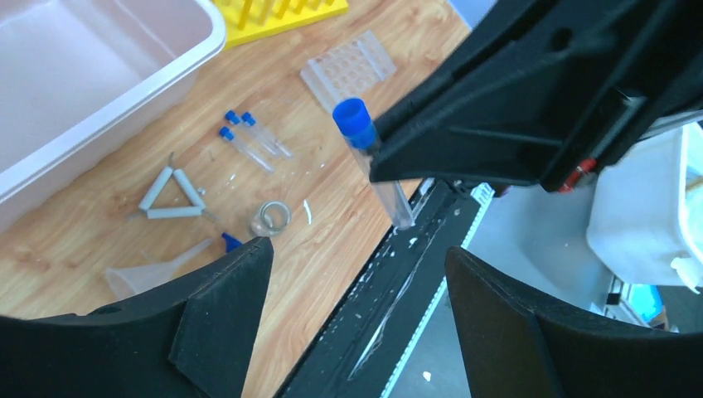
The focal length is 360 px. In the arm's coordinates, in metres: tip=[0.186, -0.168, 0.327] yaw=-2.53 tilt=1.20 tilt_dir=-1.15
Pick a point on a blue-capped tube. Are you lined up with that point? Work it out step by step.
Blue-capped tube: at (350, 114)
Going straight down, the gripper lands at: (236, 283)
Offset right in the picture ≈ -0.016 m, after correcting for the viewing angle (in raw pixels, the point is right of the landing spot)
Offset up in the picture ≈ 0.044 m
Picture right, in the arm's axes = (cos(yaw), sin(yaw)) = (cos(-2.53), sin(-2.53)) = (-0.819, -0.574)
Picture up, in the arm's axes = (-sin(yaw), cos(yaw)) = (0.574, -0.819)
Move = offset right × picture right + offset up × picture up = -0.016 × (-0.819, -0.574) + 0.044 × (0.574, -0.819) = (0.038, -0.027) m
New position = tip + move = (0.186, -0.168) + (0.038, -0.027) = (0.224, -0.195) m
Distance to move = √(0.038² + (-0.027)²) = 0.047 m
Lined up (within 0.02 m)? 0.047 ≥ 0.02, so no
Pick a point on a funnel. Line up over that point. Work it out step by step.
Funnel: at (130, 281)
Going straight down, the gripper lands at: (236, 283)
Offset right in the picture ≈ -0.105 m
Offset up in the picture ≈ -0.006 m
Picture right, in the arm's axes = (cos(yaw), sin(yaw)) = (cos(-2.53), sin(-2.53)) = (-0.819, -0.574)
Picture up, in the arm's axes = (-sin(yaw), cos(yaw)) = (0.574, -0.819)
Move = offset right × picture right + offset up × picture up = -0.105 × (-0.819, -0.574) + (-0.006) × (0.574, -0.819) = (0.083, 0.065) m
New position = tip + move = (0.186, -0.168) + (0.083, 0.065) = (0.269, -0.103) m
Distance to move = √(0.083² + 0.065²) = 0.105 m
Lined up already (within 0.02 m)? 0.105 ≥ 0.02, so no
